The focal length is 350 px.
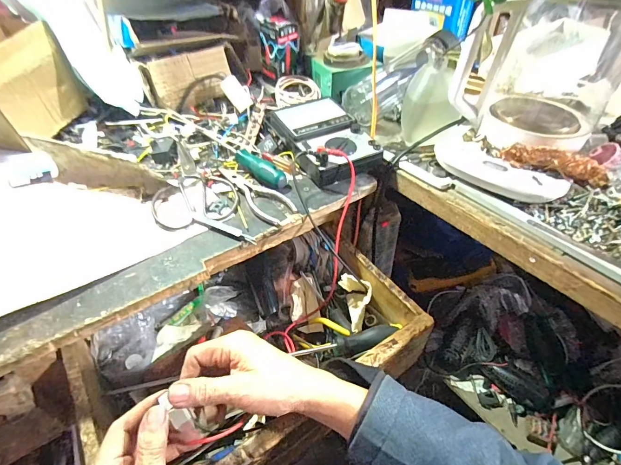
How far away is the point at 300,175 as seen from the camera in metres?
0.530

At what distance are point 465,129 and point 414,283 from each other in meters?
0.384

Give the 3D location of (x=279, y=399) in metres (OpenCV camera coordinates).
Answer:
(-0.028, 0.150, 0.317)

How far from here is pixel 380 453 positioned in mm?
318

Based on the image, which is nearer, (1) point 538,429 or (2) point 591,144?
(2) point 591,144

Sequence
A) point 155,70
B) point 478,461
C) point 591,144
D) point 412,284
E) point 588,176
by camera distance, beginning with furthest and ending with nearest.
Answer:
point 412,284
point 155,70
point 591,144
point 588,176
point 478,461

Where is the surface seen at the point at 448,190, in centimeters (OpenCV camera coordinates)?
(18.8, -5.8, 48.4)

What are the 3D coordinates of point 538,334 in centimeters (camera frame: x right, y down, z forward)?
(42.7, 19.1, 66.6)

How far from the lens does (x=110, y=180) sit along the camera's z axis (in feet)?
1.736

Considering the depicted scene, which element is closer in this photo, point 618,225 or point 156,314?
point 618,225

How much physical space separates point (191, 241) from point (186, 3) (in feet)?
1.746

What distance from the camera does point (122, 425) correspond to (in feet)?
0.979

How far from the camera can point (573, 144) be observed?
482mm

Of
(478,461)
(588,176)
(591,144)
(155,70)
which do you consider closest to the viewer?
(478,461)

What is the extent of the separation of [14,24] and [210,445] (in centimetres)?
69.5

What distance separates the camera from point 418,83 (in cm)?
51.2

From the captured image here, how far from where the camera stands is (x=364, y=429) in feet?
1.047

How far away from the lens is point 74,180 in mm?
516

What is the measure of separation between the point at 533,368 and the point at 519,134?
440 millimetres

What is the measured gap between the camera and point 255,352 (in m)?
0.338

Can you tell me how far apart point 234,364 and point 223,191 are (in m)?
0.251

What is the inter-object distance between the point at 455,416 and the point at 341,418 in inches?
4.45

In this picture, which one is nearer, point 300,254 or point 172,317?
point 172,317
